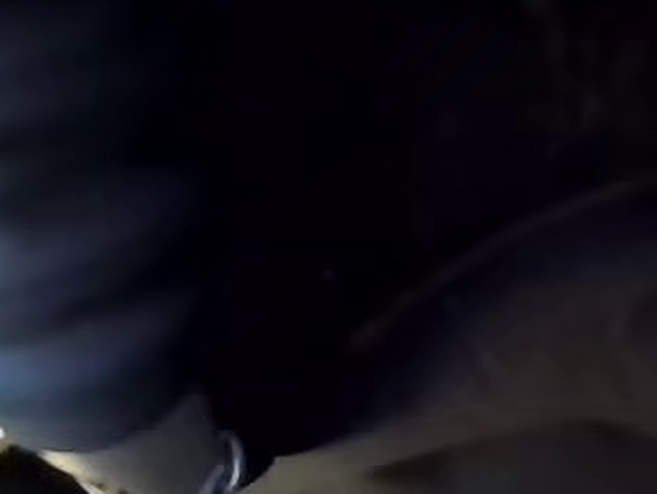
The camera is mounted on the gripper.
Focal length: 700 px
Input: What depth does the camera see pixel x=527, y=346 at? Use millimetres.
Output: 114 millimetres
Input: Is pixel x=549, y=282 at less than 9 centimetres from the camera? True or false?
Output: false
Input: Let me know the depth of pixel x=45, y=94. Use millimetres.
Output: 71 millimetres
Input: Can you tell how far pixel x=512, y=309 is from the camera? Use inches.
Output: 4.7 inches
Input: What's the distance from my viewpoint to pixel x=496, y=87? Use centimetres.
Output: 12.7 centimetres
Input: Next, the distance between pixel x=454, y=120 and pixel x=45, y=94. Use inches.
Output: 3.0 inches
